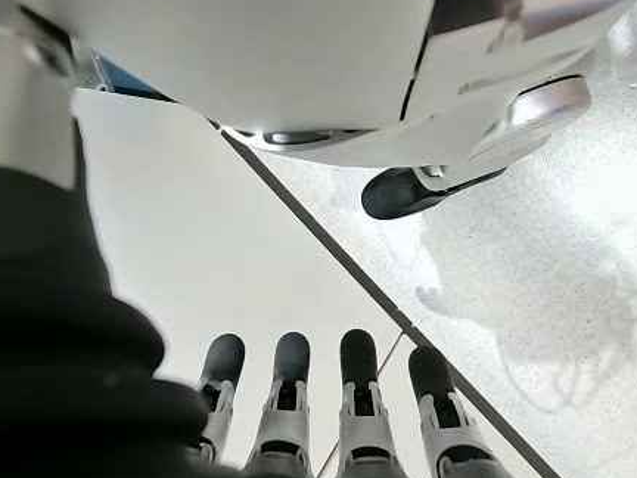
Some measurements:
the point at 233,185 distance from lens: 56.5 centimeters
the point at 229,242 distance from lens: 48.7 centimeters
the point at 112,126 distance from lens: 49.1 centimeters
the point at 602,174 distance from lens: 57.6 centimeters
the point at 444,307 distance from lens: 65.3 centimeters
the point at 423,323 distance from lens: 66.5 centimeters
